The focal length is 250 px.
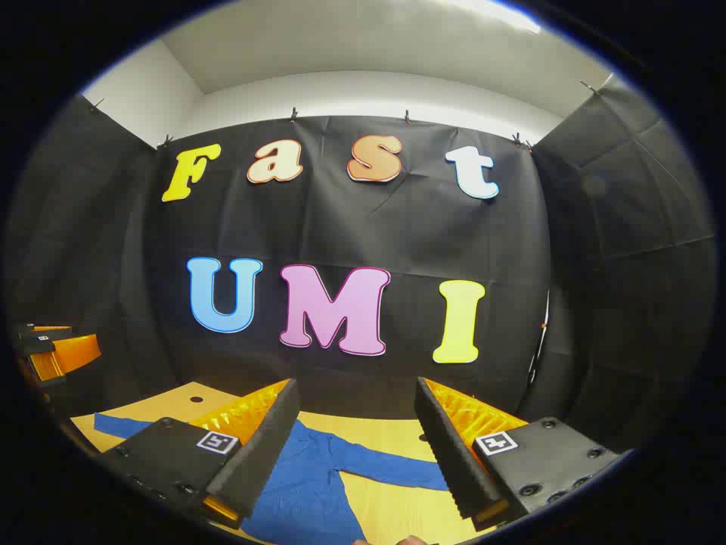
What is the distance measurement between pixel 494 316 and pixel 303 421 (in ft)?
2.638

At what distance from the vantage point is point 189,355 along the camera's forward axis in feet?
2.624

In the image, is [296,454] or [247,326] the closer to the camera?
[296,454]

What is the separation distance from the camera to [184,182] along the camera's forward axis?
0.864 metres

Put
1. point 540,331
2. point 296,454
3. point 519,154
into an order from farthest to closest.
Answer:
point 519,154 → point 540,331 → point 296,454

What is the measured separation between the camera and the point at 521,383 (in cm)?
68.3

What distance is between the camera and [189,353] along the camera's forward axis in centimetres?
80.0

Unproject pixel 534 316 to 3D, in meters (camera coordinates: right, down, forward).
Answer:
(0.636, 0.177, 0.719)

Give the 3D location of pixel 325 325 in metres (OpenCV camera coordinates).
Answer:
(-0.124, 0.202, 0.781)

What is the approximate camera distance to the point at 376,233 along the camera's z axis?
80.8 cm

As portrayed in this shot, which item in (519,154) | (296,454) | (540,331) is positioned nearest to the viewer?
(296,454)

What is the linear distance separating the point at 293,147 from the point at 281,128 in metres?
0.180

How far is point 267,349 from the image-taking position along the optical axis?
0.791m

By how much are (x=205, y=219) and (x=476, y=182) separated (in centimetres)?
112.9

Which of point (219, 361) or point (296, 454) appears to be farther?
point (219, 361)

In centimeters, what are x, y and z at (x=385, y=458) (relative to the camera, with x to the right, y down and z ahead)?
(7.0, 60.1, 49.5)

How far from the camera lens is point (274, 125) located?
0.902 m

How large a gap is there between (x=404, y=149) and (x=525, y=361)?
3.454ft

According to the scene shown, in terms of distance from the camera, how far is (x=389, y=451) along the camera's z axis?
1.770 feet

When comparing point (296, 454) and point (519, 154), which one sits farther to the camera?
point (519, 154)

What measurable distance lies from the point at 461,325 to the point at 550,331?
1.262ft

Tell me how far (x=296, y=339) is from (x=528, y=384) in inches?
35.66

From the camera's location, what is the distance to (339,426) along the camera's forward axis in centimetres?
69.5
